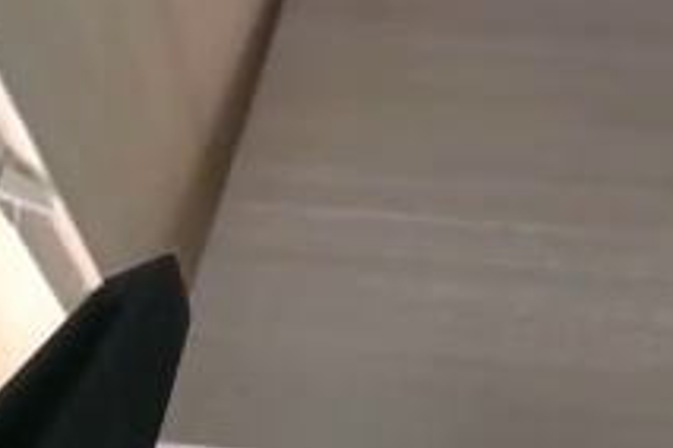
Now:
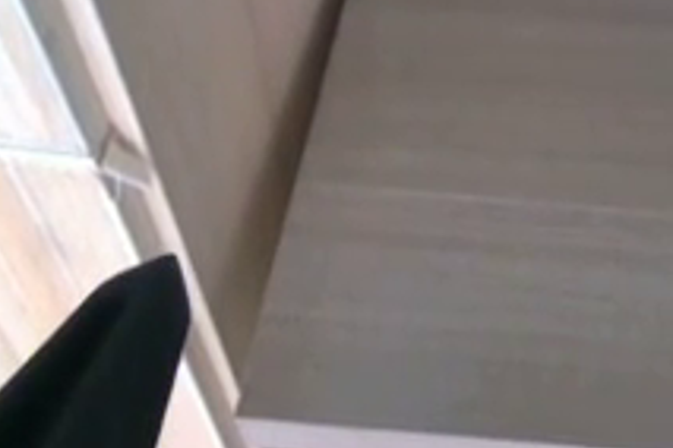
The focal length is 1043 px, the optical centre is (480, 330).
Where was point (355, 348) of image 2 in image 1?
[275, 371]
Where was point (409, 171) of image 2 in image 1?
[338, 189]
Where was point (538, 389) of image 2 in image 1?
[460, 412]
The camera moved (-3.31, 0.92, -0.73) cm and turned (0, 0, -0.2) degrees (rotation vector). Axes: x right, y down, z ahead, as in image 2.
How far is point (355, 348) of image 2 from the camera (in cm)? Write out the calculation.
Same point in image 1: (275, 371)
Lens distortion: small
Without the rotation = (275, 371) rotated by (0, 0, 0.2) degrees = (275, 370)
Shift in x = 275 - 355 = -80 px
Pixels from centre = 275 - 480 = -205 px
Depth = (focal length * move right - pixels from centre * move ahead) / shift = (1043 * (-3.31) - (-205) * (-0.73)) / (-80) = (-3452.33 - 149.65) / (-80) = -3601.98 / (-80) = 45.0 cm
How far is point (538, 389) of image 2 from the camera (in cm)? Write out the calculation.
Same point in image 1: (460, 412)
Lens distortion: small
Without the rotation = (460, 412) rotated by (0, 0, 0.2) degrees = (460, 412)
Shift in x = 460 - 538 = -78 px
Pixels from centre = 460 - 480 = -20 px
Depth = (focal length * move right - pixels from centre * move ahead) / shift = (1043 * (-3.31) - (-20) * (-0.73)) / (-78) = (-3452.33 - 14.6) / (-78) = -3466.93 / (-78) = 44.4 cm
